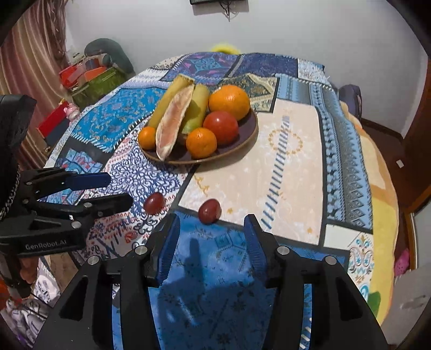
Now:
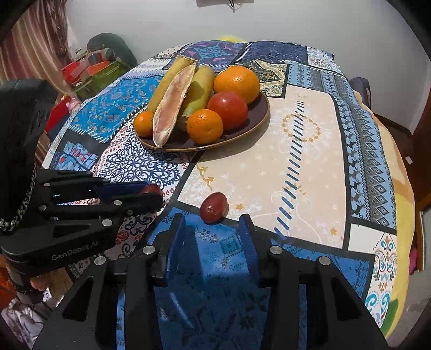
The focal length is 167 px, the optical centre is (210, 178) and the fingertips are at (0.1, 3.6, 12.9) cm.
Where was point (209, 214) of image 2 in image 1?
[205, 217]
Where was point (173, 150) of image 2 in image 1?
[174, 162]
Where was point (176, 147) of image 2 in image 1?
[176, 160]
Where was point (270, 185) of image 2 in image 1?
[256, 193]
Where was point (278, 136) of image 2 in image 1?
[264, 150]
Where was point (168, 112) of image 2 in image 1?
[170, 129]
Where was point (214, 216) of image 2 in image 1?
[210, 218]
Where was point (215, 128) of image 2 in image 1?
[210, 144]
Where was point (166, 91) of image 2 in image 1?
[166, 108]
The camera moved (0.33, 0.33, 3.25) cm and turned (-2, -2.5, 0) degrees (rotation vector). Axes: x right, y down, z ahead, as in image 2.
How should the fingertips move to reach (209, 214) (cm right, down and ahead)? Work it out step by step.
In image 1: (205, 217)
Lens distortion: small
Without the rotation = (205, 217) rotated by (2, 2.5, 0) degrees = (212, 211)
Shift in x = 212 - 209 = 3 px, too small to triangulate
Depth ~ 13.2 cm
Right of the camera = (x - centre x) * depth / focal length = (209 - 210) * 13.2 / 167 = -0.1 cm
Down from the camera = (y - centre y) * depth / focal length = (214 - 178) * 13.2 / 167 = 2.8 cm
Offset = (right, down, depth) - fingertips = (-0.1, 2.8, 13.2) - (0.1, 3.6, 12.9) = (-0.2, -0.8, 0.3) cm
Between the fingers? yes
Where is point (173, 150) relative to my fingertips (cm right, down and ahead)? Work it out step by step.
In image 1: (174, 162)
Lens distortion: small
Without the rotation = (174, 162) rotated by (2, 2.5, 0) degrees = (181, 156)
Shift in x = 181 - 173 = 8 px, too small to triangulate
Depth ~ 16.7 cm
Right of the camera = (x - centre x) * depth / focal length = (173 - 210) * 16.7 / 167 = -3.7 cm
Down from the camera = (y - centre y) * depth / focal length = (150 - 178) * 16.7 / 167 = -2.8 cm
Offset = (right, down, depth) - fingertips = (-3.7, -2.8, 16.7) - (0.1, 3.6, 12.9) = (-3.8, -6.4, 3.8) cm
Between the fingers? no
